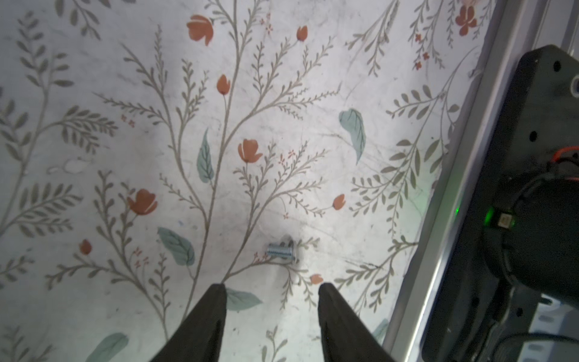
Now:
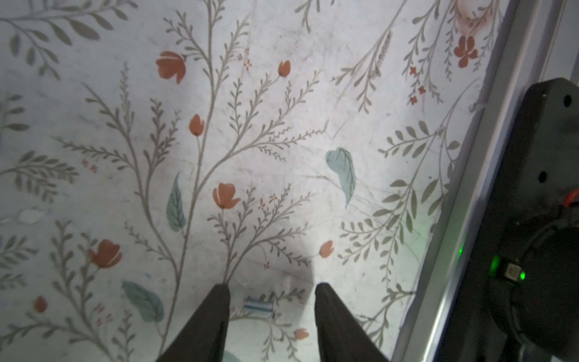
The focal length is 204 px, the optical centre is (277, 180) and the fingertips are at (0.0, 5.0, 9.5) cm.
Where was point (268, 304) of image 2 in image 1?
[287, 250]
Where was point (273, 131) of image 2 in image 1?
[292, 91]
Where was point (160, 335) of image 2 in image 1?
[191, 277]
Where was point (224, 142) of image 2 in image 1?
[248, 101]
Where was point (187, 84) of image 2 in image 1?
[214, 46]
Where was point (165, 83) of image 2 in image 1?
[195, 45]
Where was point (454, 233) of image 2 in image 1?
[453, 191]
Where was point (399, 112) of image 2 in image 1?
[405, 77]
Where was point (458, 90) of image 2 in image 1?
[458, 57]
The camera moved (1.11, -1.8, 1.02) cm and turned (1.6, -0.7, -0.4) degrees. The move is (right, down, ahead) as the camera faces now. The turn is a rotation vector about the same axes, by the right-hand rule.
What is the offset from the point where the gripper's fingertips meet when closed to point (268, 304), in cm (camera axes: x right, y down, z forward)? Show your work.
Match in image 1: (287, 250)
Lens distortion: small
Without the rotation = (287, 250) rotated by (-1.6, 0.7, 0.4) degrees = (289, 257)
Parallax in y = 257 - 304 = -47 px
Pixels from centre = 257 - 180 = 77 px
Depth = (focal length · move down - pixels from centre · move ahead) / parallax = (204 · (-1.8) - 77 · 1.02) / (-47) = (-367.2 - 78.54) / (-47) = -445.74 / (-47) = 9.5 cm
Right of the camera ≈ -0.4 cm
Down from the camera ≈ 5.4 cm
From the fingertips = (right, down, depth) - fingertips = (-0.4, 5.4, 9.5) - (0.0, 5.0, 9.5) = (-0.4, 0.4, 0.0) cm
Is that point where the fingertips would close? yes
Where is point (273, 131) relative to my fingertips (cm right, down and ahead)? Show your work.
Match in image 1: (292, 91)
Lens distortion: small, but non-square pixels can throw off triangulation
Depth ≈ 9.7 cm
Right of the camera = (x - centre x) · depth / focal length = (273 - 277) · 9.7 / 204 = -0.2 cm
Down from the camera = (y - centre y) · depth / focal length = (131 - 180) · 9.7 / 204 = -2.3 cm
From the fingertips = (right, down, depth) - fingertips = (-0.2, -2.3, 9.7) - (0.0, 5.0, 9.5) = (-0.2, -7.3, 0.2) cm
Is that point where the fingertips would close? no
